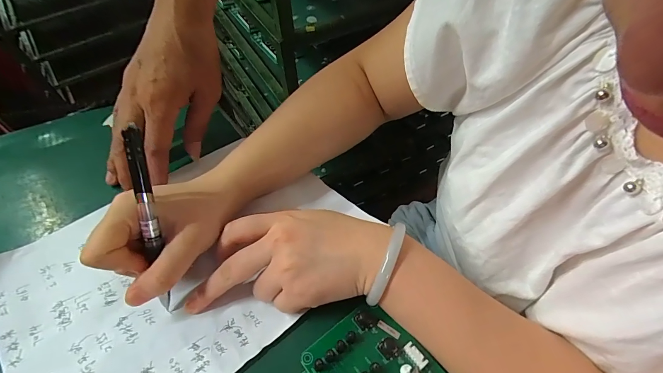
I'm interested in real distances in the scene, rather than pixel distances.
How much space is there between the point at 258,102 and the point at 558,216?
0.623 m

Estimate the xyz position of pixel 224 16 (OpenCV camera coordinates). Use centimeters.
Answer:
(-23.6, -37.4, 73.1)

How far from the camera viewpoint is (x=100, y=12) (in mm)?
1373

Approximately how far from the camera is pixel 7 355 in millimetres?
245

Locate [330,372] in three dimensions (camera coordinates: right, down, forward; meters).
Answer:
(0.000, 0.130, 0.231)

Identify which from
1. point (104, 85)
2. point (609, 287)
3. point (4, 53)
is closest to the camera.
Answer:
point (609, 287)

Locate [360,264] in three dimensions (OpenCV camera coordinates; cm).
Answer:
(2.1, 5.6, 23.7)

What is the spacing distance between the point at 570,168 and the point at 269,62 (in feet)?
1.807

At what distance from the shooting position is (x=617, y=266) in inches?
7.86

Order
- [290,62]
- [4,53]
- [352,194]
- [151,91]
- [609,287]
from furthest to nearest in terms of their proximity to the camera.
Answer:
1. [4,53]
2. [352,194]
3. [290,62]
4. [151,91]
5. [609,287]

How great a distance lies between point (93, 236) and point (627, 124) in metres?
0.340

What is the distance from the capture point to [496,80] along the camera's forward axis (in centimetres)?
23.0

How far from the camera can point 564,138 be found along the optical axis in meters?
0.217

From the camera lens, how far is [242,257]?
0.250m

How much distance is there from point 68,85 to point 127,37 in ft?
1.067

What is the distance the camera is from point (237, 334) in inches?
9.91

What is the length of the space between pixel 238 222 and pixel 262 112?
0.523 m

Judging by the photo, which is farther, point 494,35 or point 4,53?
point 4,53

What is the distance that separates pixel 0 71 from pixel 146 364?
1.583 m

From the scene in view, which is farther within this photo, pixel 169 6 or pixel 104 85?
pixel 104 85

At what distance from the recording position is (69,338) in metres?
0.249

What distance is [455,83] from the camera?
0.895 ft

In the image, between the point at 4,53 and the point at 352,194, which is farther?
the point at 4,53
